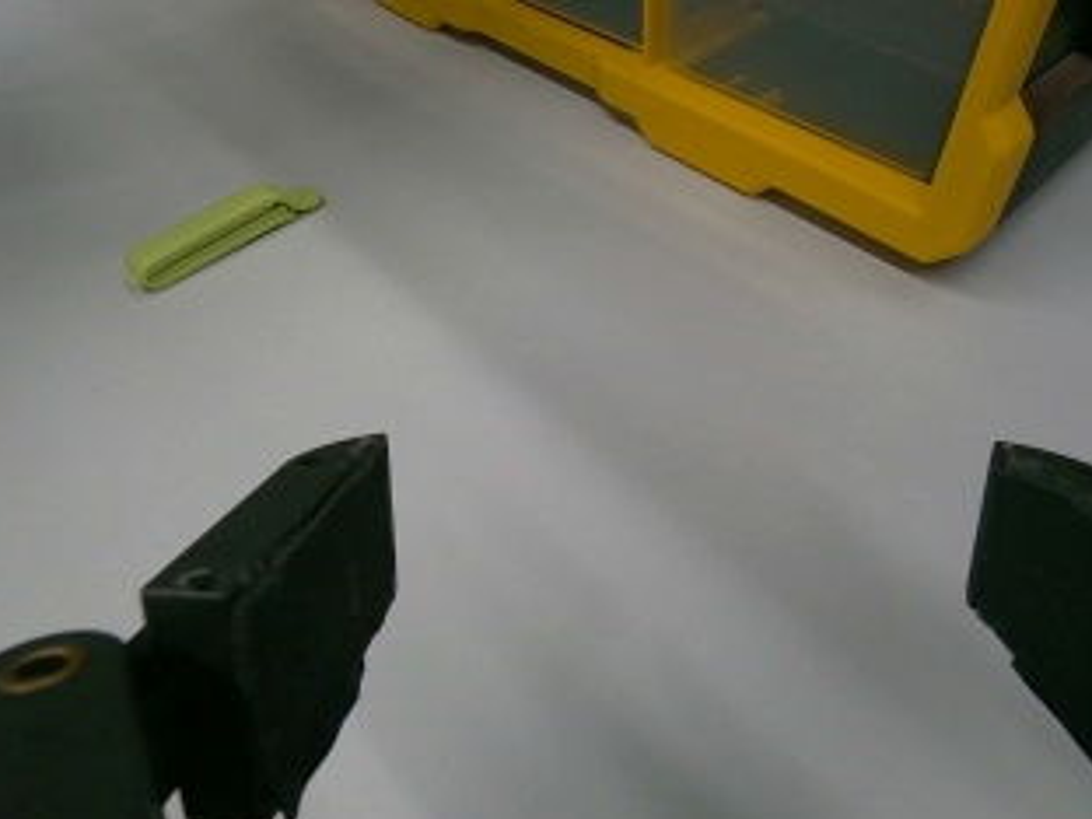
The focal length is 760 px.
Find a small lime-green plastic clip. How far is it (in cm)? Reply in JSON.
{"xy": [260, 208], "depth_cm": 25.7}
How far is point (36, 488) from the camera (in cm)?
20.0
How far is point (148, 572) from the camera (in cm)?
18.3
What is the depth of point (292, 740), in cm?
6.9
